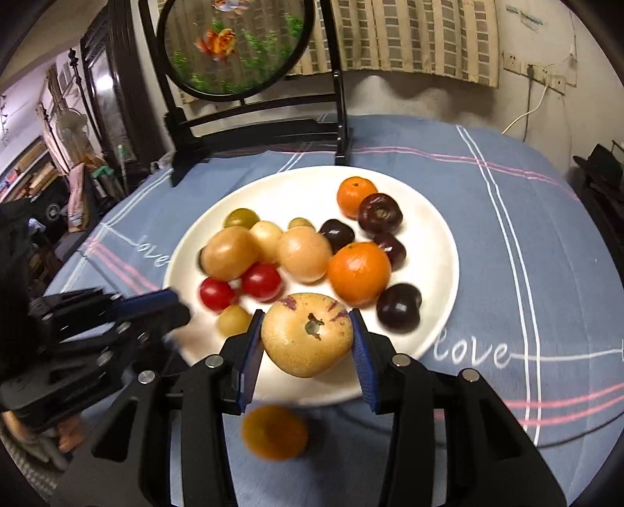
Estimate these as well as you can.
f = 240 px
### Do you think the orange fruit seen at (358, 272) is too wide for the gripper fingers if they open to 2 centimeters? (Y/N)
Y.

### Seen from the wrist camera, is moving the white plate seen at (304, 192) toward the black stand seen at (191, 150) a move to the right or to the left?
left

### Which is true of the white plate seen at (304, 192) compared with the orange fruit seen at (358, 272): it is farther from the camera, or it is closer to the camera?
farther

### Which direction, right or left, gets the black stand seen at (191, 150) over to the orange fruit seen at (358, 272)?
right

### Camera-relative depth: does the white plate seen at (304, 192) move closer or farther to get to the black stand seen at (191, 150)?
farther

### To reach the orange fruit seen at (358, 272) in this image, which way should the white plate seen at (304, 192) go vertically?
down

